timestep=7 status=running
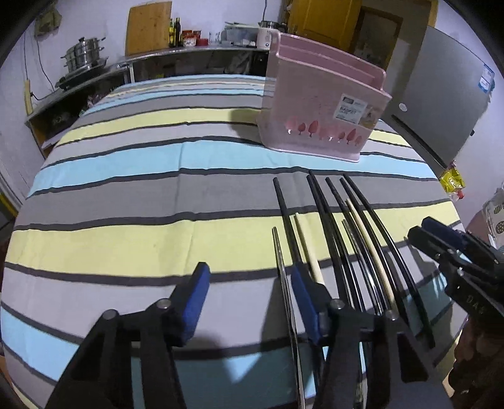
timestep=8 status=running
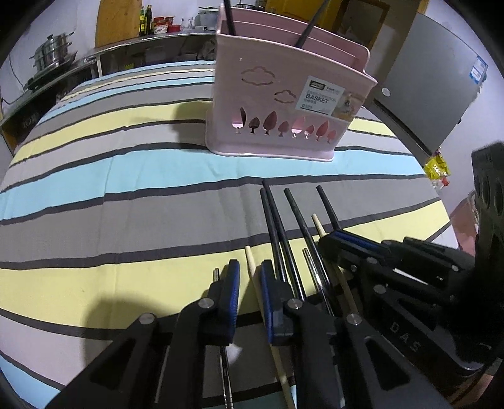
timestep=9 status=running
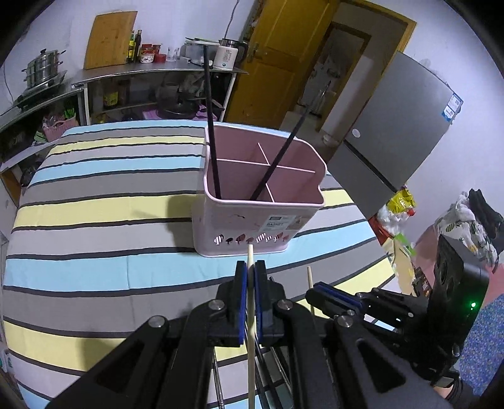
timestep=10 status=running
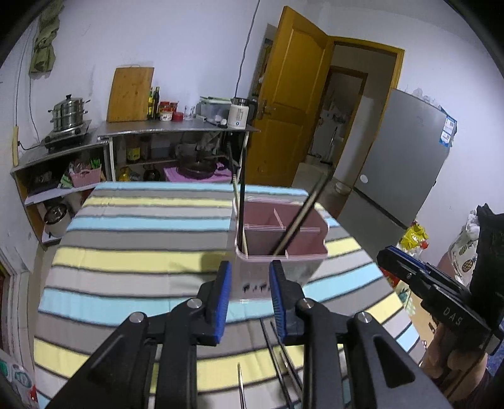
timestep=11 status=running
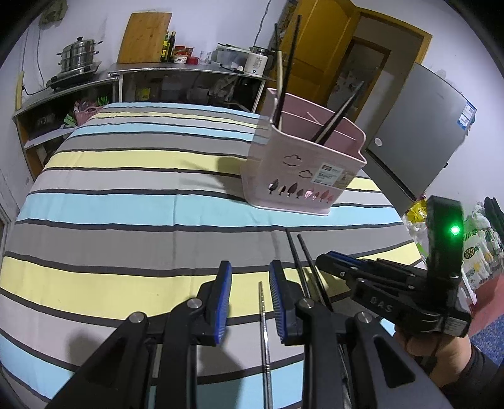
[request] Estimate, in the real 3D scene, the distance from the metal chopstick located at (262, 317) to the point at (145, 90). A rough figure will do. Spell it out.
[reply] one hundred fifty-one centimetres
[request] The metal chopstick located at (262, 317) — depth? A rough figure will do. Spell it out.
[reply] seventeen centimetres
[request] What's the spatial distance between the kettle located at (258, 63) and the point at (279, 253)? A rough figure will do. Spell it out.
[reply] one hundred thirty-six centimetres
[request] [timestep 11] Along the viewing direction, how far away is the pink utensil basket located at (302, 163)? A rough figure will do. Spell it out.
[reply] twenty-two centimetres
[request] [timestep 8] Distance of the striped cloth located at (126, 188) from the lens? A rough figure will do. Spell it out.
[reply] thirteen centimetres
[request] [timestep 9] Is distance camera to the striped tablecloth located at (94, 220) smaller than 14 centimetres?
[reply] no
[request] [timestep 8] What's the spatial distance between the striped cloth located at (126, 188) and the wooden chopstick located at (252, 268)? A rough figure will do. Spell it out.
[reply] twelve centimetres
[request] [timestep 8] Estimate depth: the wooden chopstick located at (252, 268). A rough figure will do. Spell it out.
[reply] twelve centimetres
